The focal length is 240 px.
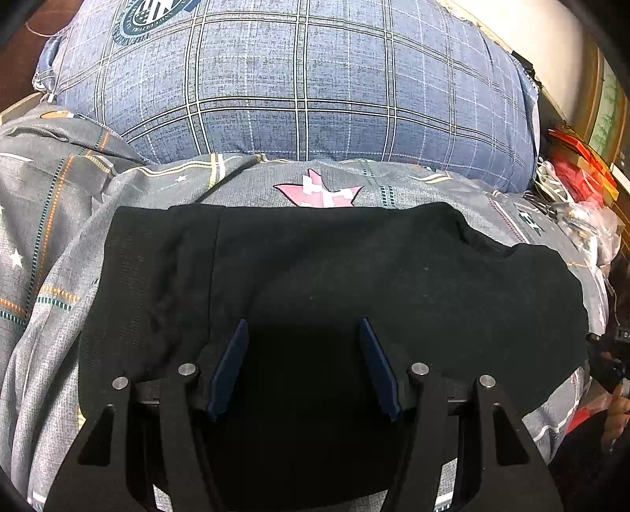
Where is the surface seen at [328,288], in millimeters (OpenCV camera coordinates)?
(14, 18, 144)

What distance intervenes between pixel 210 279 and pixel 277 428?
0.291ft

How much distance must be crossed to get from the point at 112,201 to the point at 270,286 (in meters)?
0.20

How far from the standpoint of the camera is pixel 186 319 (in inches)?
4.61

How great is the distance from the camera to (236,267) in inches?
5.52

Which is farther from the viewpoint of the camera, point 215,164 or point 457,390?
point 215,164

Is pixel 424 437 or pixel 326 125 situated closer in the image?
pixel 424 437

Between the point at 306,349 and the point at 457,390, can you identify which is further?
the point at 306,349

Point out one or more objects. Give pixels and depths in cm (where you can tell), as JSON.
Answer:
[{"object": "black pants", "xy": [335, 283], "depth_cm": 14.6}, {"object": "grey patterned bedspread", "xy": [51, 245]}, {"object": "blue plaid pillow", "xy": [299, 86], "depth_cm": 28.9}]

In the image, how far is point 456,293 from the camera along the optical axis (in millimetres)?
154

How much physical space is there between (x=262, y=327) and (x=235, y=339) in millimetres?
28

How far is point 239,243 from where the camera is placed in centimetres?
14.7

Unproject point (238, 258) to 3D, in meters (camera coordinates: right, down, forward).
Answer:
(-0.040, 0.000, 0.143)

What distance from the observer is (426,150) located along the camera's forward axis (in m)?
0.39

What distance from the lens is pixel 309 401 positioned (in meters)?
0.10

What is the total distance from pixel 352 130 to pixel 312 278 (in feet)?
1.00

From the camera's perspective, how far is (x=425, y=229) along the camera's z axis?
185 millimetres

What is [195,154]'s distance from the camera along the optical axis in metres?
0.32
